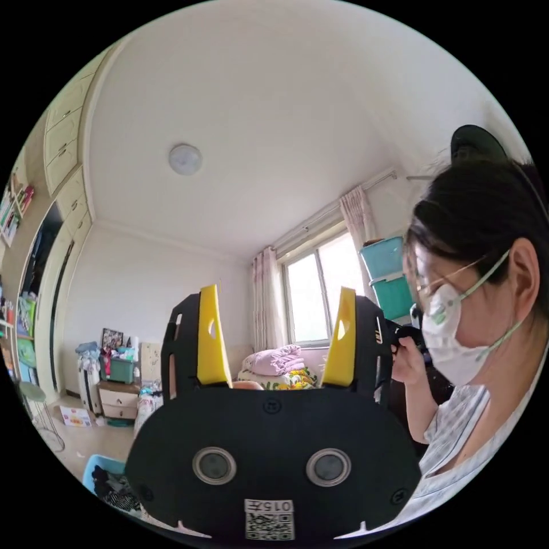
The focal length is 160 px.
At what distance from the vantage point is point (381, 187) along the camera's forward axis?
6.721ft

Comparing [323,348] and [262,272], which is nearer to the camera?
[323,348]

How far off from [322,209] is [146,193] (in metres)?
3.263

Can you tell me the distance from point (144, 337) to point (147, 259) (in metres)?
1.568

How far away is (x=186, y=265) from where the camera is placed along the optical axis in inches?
127.78

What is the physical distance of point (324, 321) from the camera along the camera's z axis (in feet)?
8.042

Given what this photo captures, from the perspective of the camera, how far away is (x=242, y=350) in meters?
3.176

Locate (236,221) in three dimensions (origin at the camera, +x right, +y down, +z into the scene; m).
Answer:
(-0.790, -1.145, 2.974)

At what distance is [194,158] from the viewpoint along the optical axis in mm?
1734

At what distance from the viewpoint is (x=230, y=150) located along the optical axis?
173.4cm

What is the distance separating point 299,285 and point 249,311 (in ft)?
4.731

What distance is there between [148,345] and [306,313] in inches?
113.39

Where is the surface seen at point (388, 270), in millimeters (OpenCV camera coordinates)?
(960, -81, 1194)

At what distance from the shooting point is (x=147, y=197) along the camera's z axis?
2107 mm

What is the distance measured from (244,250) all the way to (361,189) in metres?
2.869

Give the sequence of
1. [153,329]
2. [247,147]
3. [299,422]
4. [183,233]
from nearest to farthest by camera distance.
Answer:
1. [299,422]
2. [247,147]
3. [153,329]
4. [183,233]

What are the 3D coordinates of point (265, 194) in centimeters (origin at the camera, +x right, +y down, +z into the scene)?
(-19.7, -142.5, 248.6)

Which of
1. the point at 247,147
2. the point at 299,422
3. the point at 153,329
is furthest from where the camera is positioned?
the point at 153,329

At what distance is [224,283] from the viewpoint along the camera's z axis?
3.675 metres

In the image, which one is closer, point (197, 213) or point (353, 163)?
point (353, 163)

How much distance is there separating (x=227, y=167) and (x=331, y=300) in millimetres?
2594

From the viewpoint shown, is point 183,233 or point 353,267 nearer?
point 353,267

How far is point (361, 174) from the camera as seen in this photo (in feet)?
6.864
